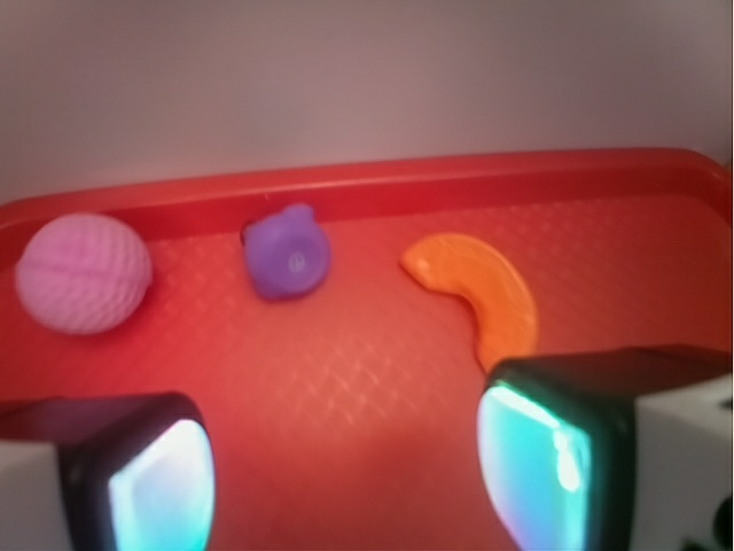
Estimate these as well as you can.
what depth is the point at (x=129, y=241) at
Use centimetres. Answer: Depth: 12.7 centimetres.
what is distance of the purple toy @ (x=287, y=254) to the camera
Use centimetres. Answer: Estimated at 13.4 centimetres.
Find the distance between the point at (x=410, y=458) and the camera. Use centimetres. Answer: Approximately 12.9 centimetres.
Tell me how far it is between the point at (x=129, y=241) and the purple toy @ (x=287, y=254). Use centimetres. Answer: Roughly 5.4 centimetres in a straight line.
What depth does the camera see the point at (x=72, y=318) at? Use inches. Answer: Looks like 4.5 inches.
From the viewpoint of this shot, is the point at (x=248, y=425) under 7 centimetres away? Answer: no
